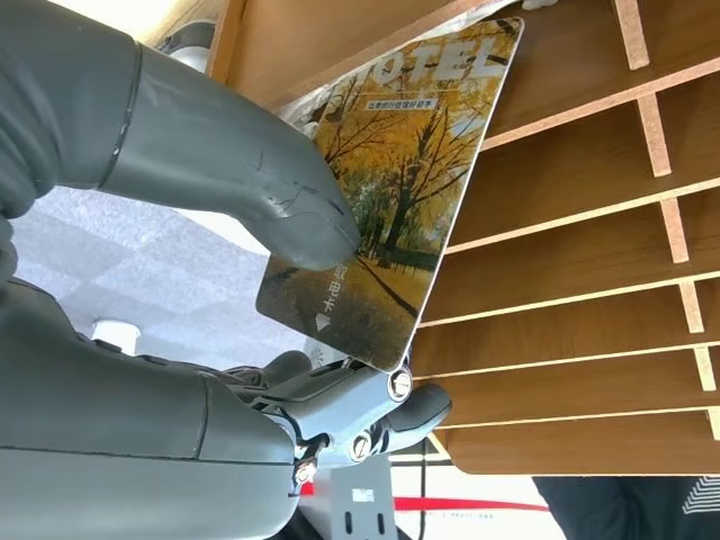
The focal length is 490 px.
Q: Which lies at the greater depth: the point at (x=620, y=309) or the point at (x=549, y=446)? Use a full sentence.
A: Of the point at (x=620, y=309) and the point at (x=549, y=446), the one farther from the camera is the point at (x=549, y=446).
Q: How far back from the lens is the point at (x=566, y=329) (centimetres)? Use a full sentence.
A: From the viewpoint of this photo, the point at (x=566, y=329) is 16.4 centimeters away.
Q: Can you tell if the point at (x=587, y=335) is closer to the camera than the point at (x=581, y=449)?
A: yep
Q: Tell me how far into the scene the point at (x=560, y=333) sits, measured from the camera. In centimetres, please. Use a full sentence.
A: The z-distance from the camera to the point at (x=560, y=333) is 16.5 centimeters.
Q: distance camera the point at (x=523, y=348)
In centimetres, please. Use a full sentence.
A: The depth of the point at (x=523, y=348) is 17.0 centimeters.
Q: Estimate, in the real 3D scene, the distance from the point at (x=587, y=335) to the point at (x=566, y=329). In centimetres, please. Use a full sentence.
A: The 3D distance between the point at (x=587, y=335) and the point at (x=566, y=329) comes to 0.7 centimeters.
